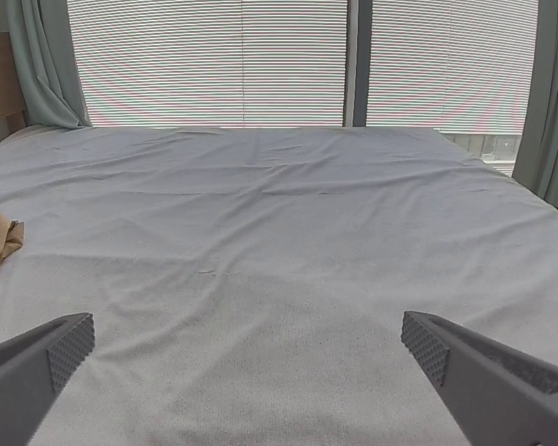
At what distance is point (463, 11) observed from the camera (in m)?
1.220

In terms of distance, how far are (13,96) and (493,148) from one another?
7.871ft

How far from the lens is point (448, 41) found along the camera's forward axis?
128.8 centimetres

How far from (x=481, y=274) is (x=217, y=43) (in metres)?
1.348

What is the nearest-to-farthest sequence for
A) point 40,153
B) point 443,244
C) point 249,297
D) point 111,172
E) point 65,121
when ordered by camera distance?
1. point 249,297
2. point 443,244
3. point 111,172
4. point 40,153
5. point 65,121

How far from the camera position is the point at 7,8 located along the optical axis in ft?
3.143

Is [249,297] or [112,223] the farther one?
[112,223]

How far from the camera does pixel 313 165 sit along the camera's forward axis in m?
0.998

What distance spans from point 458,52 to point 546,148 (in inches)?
26.10

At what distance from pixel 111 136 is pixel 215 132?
43.4 centimetres

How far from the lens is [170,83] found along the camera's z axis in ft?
4.569

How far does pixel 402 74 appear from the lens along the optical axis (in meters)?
1.363

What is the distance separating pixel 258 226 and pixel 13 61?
57.58 inches

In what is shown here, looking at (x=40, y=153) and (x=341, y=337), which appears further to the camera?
(x=40, y=153)

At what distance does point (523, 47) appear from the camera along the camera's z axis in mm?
1290

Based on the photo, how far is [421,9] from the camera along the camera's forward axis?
122.1 centimetres

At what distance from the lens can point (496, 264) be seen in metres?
0.568

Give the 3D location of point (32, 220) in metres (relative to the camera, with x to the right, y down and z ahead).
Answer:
(-0.557, 0.018, 0.647)

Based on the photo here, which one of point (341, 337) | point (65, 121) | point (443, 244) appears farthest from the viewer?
point (65, 121)

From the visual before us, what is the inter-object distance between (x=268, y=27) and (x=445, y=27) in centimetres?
82.0

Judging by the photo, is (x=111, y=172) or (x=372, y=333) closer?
(x=372, y=333)

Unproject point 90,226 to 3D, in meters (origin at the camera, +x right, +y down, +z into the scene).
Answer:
(-0.399, 0.021, 0.650)

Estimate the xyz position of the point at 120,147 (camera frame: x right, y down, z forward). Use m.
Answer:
(-0.583, -0.263, 1.115)
